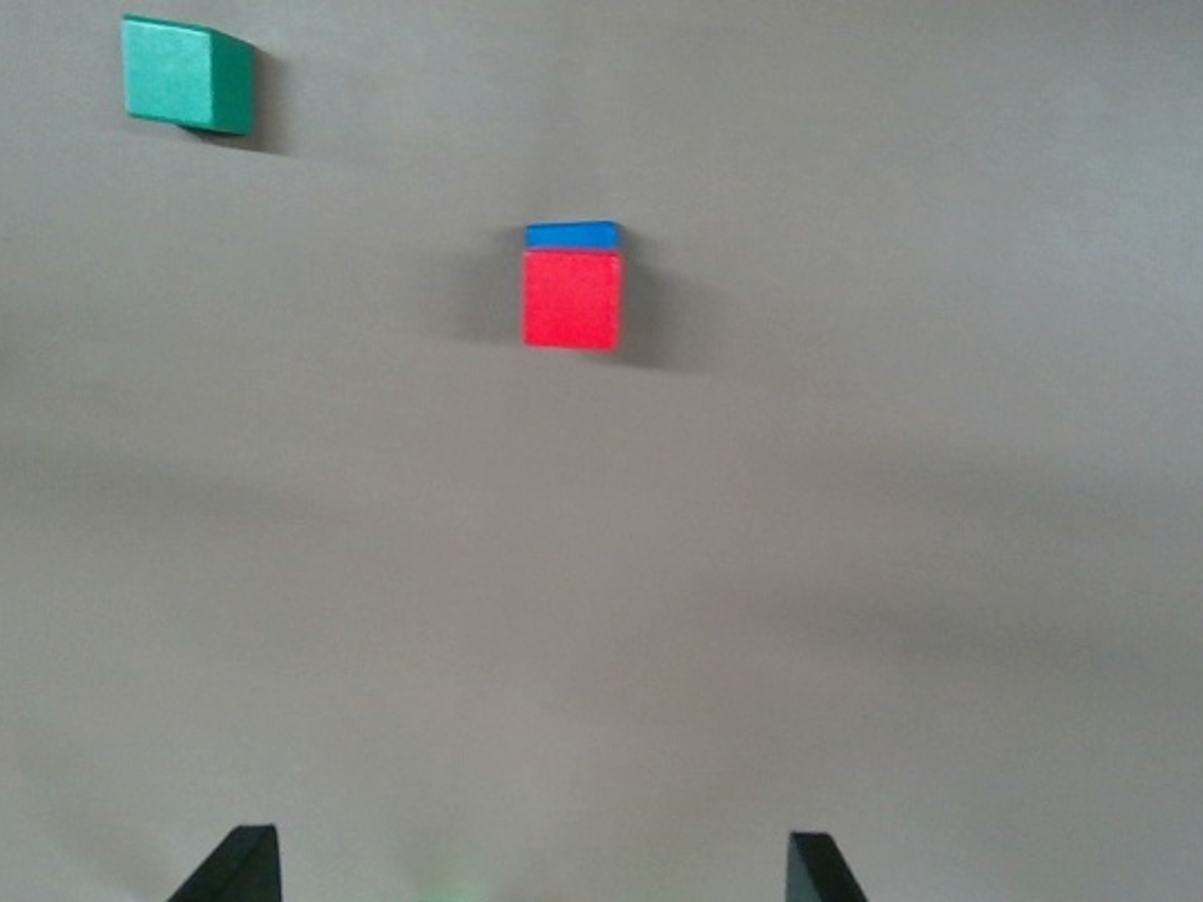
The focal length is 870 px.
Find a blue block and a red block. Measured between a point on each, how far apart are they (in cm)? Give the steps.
Blue block: pixel (581, 233), depth ~ 48.5 cm
Red block: pixel (572, 284), depth ~ 44.3 cm
Difference in the image plane ~ 4.1 cm
Depth difference = 48.5 - 44.3 = 4.2 cm
Total distance = sqrt(difference in the image plane**2 + depth difference**2) = sqrt(4.1**2 + 4.2**2) = 5.9 cm
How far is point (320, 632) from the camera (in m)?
0.63
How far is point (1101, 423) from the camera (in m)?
0.55
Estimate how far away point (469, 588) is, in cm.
61.5
